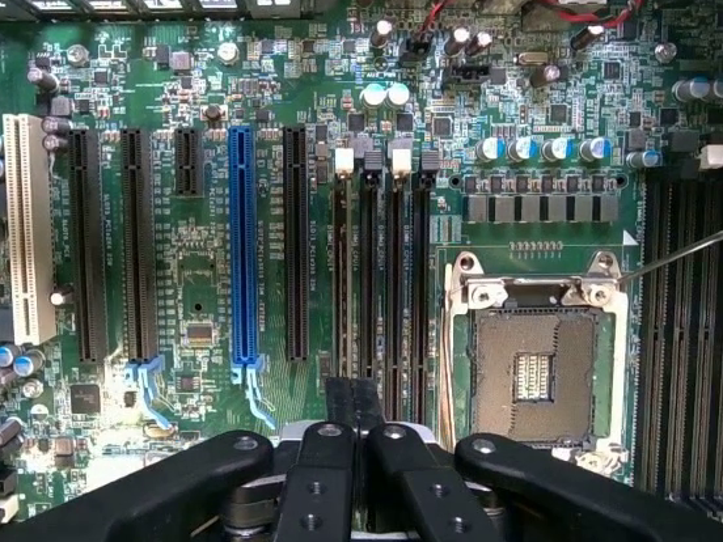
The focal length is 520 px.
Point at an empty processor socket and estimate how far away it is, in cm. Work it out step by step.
Location: (532, 364)
Opposite edges: (474, 373), (591, 378)
Apparent size = √((591 − 474)² + (378 − 373)²) = 117 px
Real size ≈ 4.8 cm
Depth = focal length × real size / apparent size = 520 × 4.8 / 117 = 21.3 cm
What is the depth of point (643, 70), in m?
0.199
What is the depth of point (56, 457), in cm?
20.9
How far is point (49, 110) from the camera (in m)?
0.197
